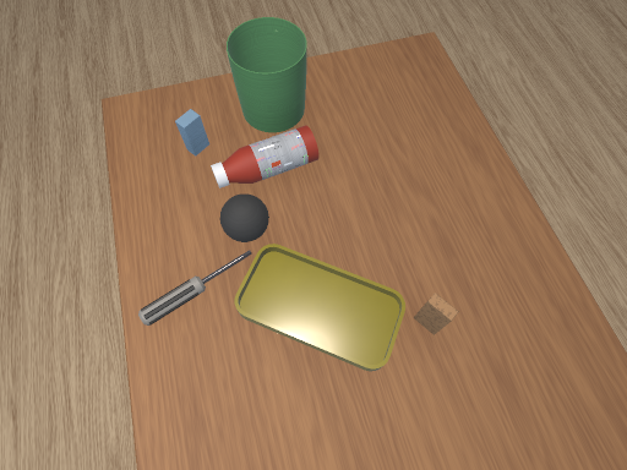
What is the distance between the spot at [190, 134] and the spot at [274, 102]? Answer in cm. 11 centimeters
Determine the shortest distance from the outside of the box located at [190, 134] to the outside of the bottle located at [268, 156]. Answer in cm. 5 centimeters
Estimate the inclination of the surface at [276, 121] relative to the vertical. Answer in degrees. 3°
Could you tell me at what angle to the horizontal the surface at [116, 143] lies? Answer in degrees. 0°
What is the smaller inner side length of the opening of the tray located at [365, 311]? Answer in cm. 8 centimeters
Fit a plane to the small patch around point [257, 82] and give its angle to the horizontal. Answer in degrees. 89°
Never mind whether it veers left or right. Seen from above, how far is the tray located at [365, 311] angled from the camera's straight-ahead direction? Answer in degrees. 68°
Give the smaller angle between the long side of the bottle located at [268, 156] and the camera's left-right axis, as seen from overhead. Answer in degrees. 24°
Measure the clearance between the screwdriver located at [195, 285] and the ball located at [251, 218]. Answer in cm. 1 centimeter
